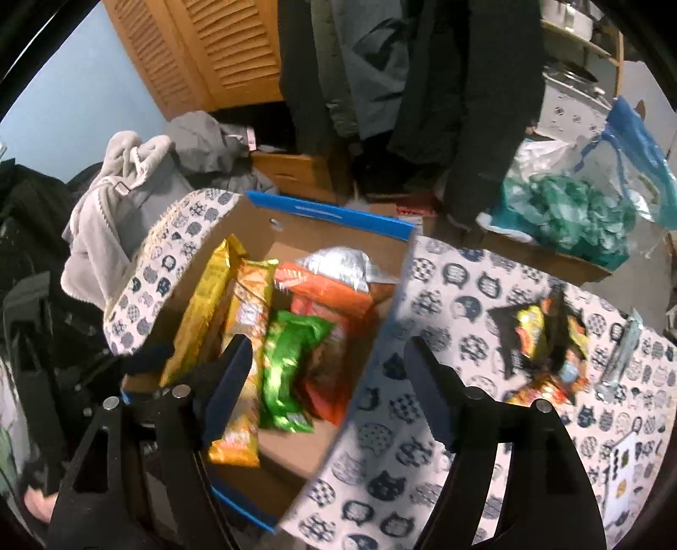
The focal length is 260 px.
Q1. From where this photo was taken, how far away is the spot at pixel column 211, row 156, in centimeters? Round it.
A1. The distance from the camera to the spot at pixel column 211, row 156 is 68cm.

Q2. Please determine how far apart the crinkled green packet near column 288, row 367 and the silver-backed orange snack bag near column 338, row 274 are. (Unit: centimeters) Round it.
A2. The crinkled green packet near column 288, row 367 and the silver-backed orange snack bag near column 338, row 274 are 10cm apart.

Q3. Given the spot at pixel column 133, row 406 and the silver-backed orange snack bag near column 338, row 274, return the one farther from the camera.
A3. Comparing the silver-backed orange snack bag near column 338, row 274 and the spot at pixel column 133, row 406, the more distant object is the silver-backed orange snack bag near column 338, row 274.

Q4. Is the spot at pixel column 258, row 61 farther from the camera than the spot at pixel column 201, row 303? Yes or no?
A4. Yes

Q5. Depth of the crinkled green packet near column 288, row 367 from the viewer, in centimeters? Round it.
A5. Seen from the camera, the crinkled green packet near column 288, row 367 lies at a depth of 23cm.

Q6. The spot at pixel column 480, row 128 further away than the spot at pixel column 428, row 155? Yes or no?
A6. No

